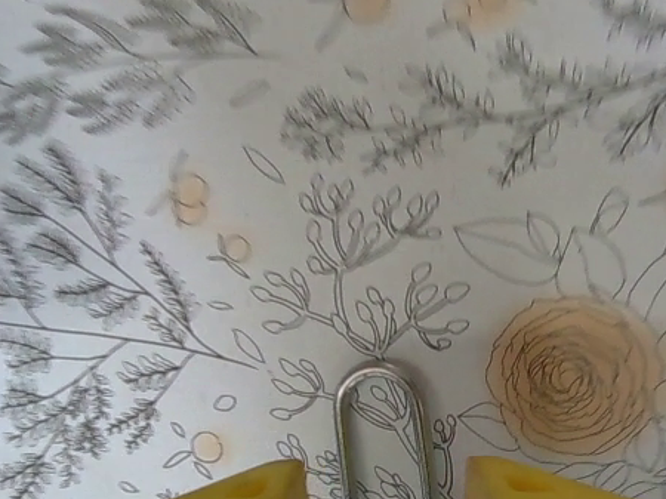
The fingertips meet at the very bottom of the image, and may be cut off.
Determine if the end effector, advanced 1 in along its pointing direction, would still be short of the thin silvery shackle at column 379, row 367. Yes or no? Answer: yes
